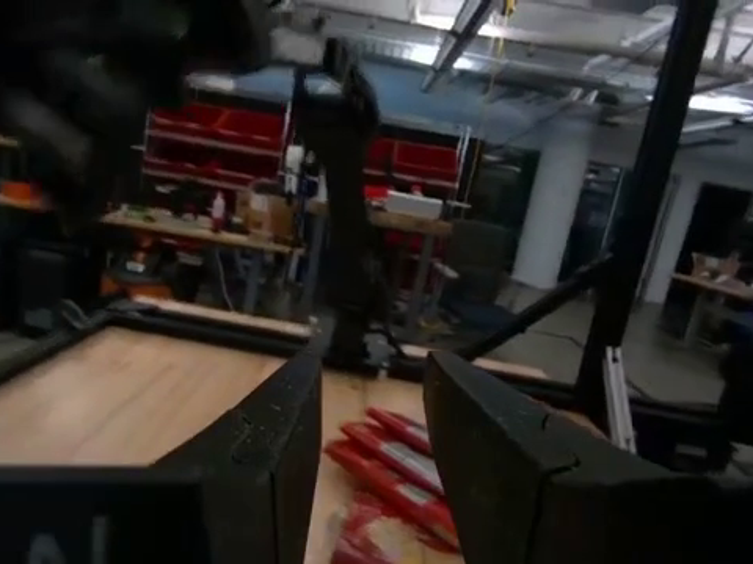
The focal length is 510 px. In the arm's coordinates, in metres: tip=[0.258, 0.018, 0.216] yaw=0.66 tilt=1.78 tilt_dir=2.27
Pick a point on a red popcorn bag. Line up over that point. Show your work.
Red popcorn bag: pixel (405, 461)
Where the gripper would land: below the picture
Offset right in the picture ≈ 0.084 m
Offset up in the picture ≈ 0.316 m
Picture right, in the arm's axes = (cos(yaw), sin(yaw)) = (cos(0.66), sin(0.66)) = (0.790, 0.613)
Picture up, in the arm's axes = (-sin(yaw), cos(yaw)) = (-0.613, 0.790)
Move = offset right × picture right + offset up × picture up = 0.084 × (0.790, 0.613) + 0.316 × (-0.613, 0.790) = (-0.127, 0.301) m
New position = tip + move = (0.258, 0.018) + (-0.127, 0.301) = (0.131, 0.319) m
Length of the move = √((-0.127)² + 0.301²) = 0.327 m
Lined up already (within 0.02 m)? 0.327 ≥ 0.02, so no
